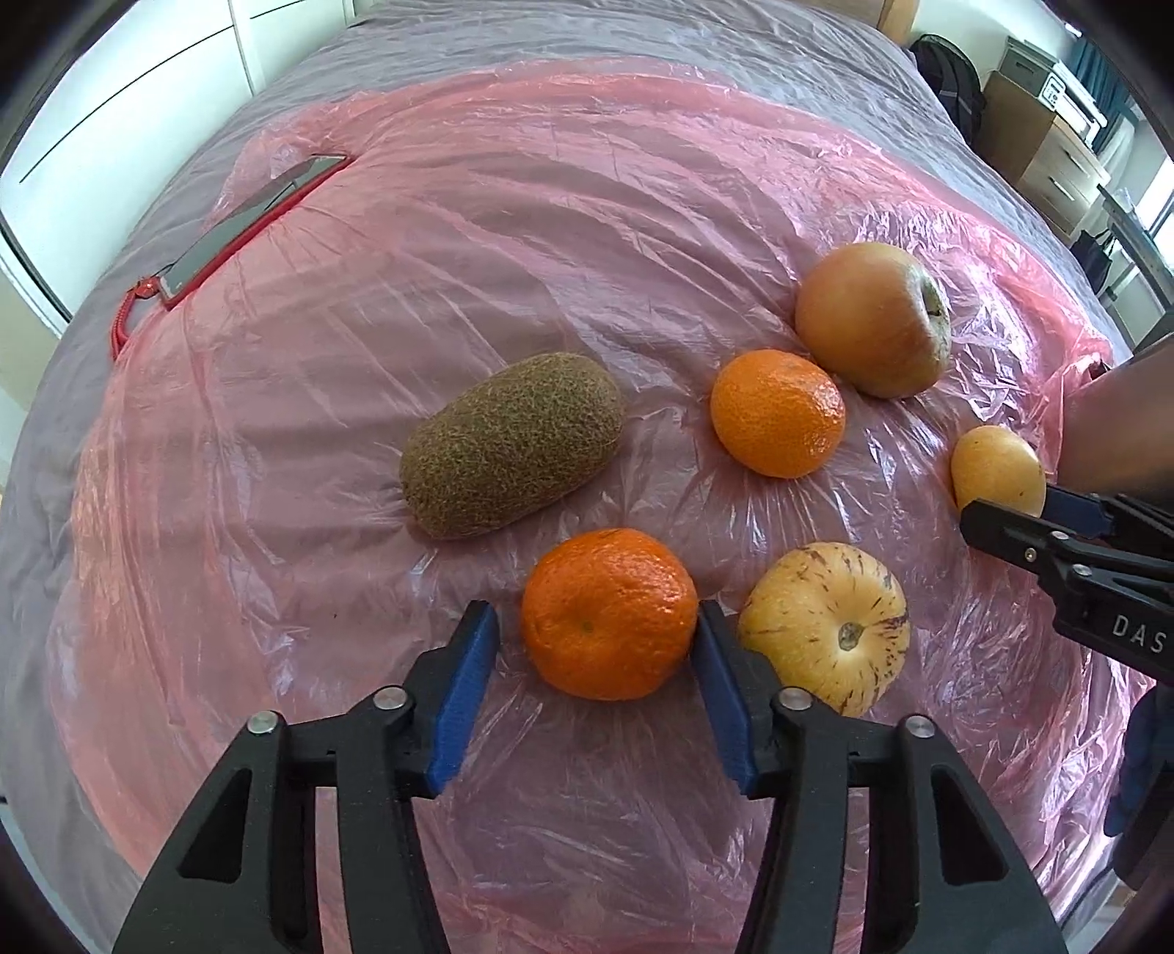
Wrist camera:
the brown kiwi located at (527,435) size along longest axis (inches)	3
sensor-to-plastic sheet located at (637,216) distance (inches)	6
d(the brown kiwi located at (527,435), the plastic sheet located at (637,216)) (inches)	5
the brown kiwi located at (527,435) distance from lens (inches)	5
